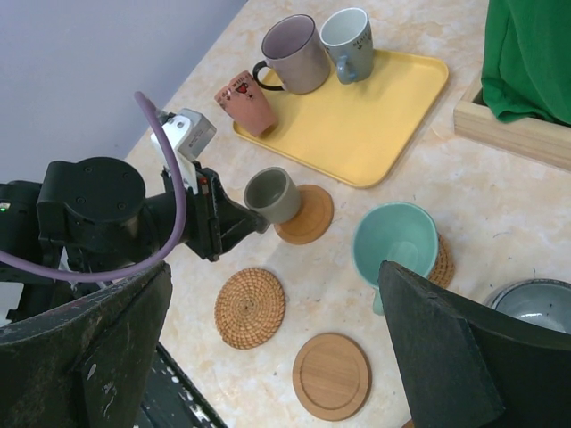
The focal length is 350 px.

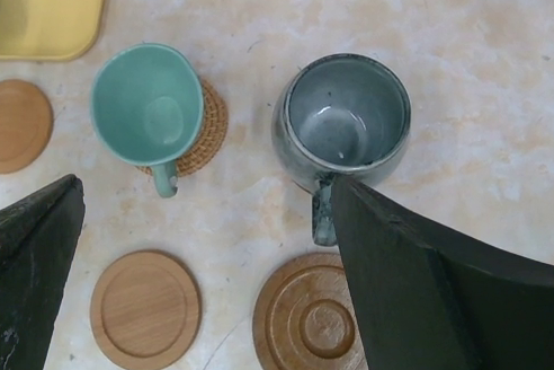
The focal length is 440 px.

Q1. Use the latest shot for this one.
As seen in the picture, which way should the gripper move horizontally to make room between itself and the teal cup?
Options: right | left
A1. right

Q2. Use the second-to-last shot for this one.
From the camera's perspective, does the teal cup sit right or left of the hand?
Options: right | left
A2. right

